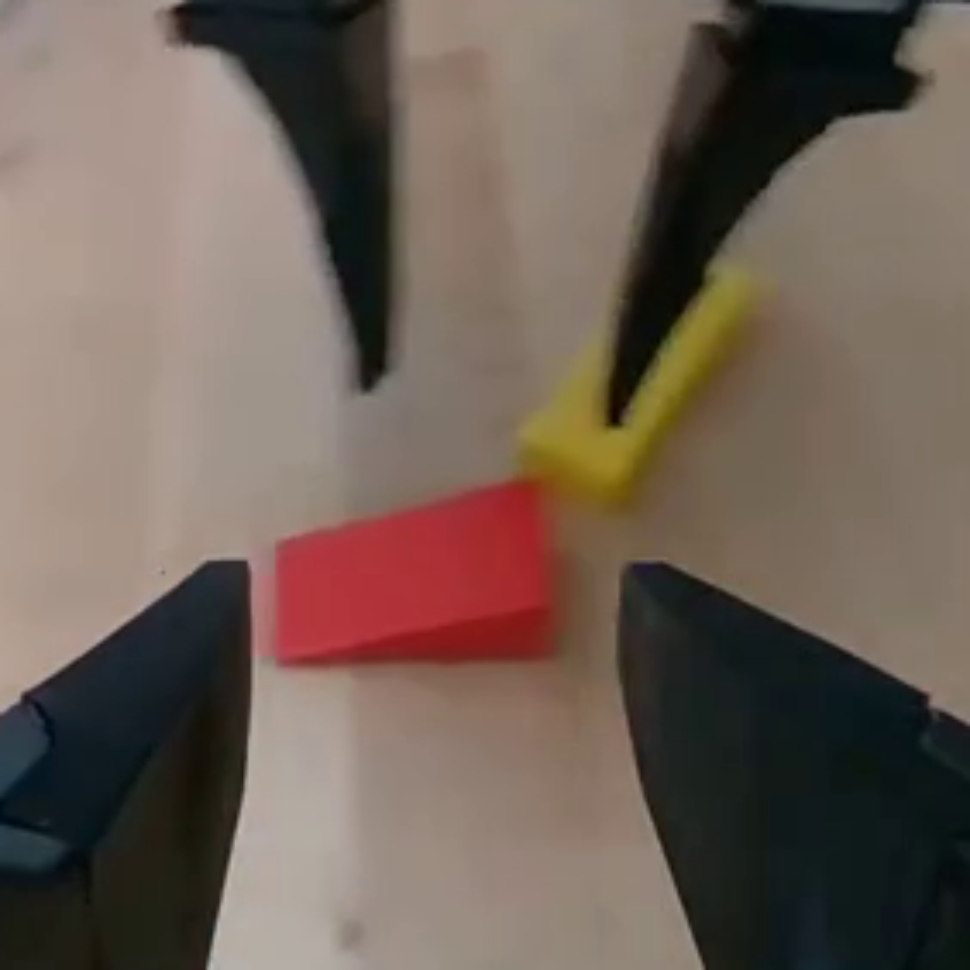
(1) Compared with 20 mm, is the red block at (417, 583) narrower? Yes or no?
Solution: no
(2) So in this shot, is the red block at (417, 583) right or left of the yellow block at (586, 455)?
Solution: left
